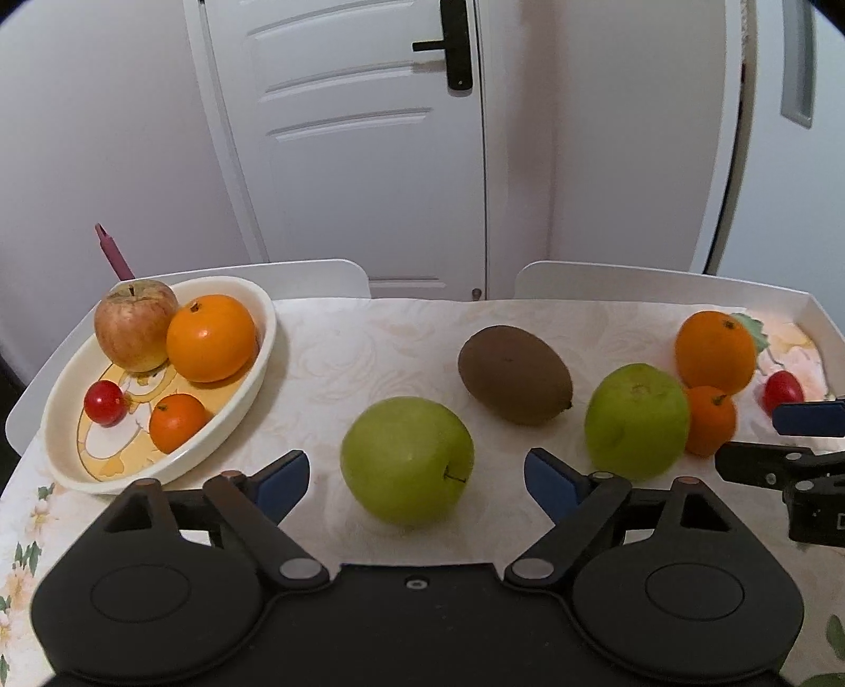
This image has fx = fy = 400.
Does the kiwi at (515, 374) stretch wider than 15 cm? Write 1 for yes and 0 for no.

0

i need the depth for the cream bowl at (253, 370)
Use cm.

20.2 cm from the camera.

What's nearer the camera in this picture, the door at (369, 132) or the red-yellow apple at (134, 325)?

It looks like the red-yellow apple is nearer.

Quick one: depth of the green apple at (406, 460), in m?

It's 0.144 m away.

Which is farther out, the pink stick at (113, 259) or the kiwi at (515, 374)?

The more distant is the pink stick.

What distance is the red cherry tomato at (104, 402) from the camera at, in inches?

Approximately 8.1 in.

